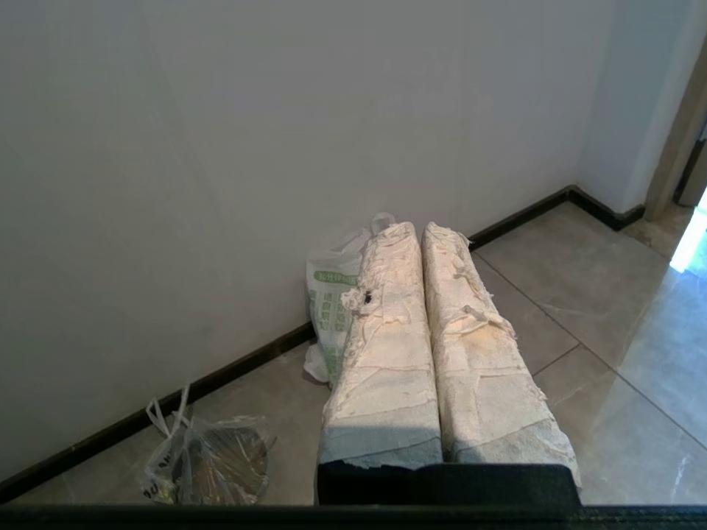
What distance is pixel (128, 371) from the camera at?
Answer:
913 mm
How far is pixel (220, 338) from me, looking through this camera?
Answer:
986 mm
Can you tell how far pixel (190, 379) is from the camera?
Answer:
1011 mm
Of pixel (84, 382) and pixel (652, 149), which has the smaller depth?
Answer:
pixel (84, 382)
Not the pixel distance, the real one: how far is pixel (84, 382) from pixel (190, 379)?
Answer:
198 mm
